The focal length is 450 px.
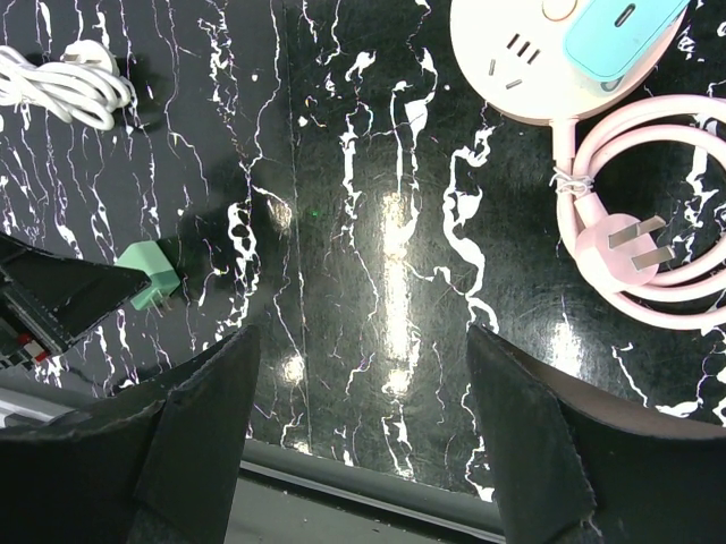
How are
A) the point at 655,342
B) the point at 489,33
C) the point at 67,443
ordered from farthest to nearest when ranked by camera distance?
1. the point at 655,342
2. the point at 489,33
3. the point at 67,443

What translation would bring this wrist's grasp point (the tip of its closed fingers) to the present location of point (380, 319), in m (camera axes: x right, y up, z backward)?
(0.011, -0.010, -0.156)

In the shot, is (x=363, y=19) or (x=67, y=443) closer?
(x=67, y=443)

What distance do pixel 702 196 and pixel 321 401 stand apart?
273 mm

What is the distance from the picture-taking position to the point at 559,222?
238mm

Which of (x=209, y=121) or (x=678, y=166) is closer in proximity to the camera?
(x=678, y=166)

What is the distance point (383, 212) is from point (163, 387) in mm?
212

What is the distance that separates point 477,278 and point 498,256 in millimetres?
19

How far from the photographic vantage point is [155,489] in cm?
7.6

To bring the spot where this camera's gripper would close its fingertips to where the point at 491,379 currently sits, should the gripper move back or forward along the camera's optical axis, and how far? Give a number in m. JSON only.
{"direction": "back", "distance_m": 0.031}

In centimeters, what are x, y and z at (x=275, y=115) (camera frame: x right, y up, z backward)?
(-6.4, 11.1, -30.5)

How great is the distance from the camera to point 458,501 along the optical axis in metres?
0.313

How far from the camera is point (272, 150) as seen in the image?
12.27 inches

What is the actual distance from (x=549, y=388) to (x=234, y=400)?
0.079 m

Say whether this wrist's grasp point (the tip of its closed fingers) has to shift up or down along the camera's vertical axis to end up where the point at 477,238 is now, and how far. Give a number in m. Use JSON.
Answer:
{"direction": "up", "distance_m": 0.042}

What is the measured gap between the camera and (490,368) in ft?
0.391

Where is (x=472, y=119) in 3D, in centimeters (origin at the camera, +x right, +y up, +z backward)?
(6.0, 9.0, -25.2)

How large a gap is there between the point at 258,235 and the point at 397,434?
17.9 centimetres

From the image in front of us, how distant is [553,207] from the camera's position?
24.4cm

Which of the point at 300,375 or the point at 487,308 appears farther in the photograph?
the point at 300,375

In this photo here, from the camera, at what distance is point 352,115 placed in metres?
0.281

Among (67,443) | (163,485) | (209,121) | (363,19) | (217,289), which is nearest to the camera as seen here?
(67,443)

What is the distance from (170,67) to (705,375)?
0.402m

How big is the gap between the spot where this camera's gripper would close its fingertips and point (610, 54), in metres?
0.135

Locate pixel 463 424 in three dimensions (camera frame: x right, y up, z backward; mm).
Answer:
(64, -99, -296)

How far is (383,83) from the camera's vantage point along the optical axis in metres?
0.268

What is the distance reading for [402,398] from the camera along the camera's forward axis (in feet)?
1.022
